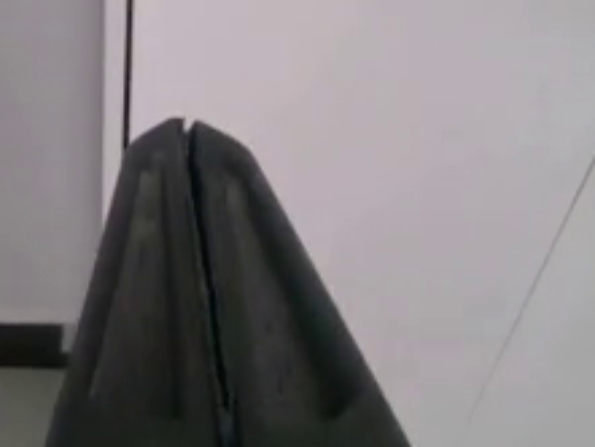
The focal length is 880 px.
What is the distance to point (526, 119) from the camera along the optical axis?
392 millimetres

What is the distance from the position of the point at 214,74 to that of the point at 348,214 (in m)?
0.099

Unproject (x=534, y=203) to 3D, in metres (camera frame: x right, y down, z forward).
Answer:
(0.103, -0.009, 0.424)

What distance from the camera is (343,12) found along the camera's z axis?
0.340 metres

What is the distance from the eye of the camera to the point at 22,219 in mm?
642

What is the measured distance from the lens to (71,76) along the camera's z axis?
0.559m

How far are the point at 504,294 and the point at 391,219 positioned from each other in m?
0.083

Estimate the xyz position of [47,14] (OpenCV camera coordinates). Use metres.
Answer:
(-0.155, -0.129, 0.523)

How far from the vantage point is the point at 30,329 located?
2.370ft

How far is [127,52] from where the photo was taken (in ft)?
1.113

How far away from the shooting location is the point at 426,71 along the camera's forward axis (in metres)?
0.365

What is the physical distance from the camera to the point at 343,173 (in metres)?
0.391

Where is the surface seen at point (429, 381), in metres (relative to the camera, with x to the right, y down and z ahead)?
(0.067, 0.085, 0.501)

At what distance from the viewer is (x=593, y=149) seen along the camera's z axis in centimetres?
41.0
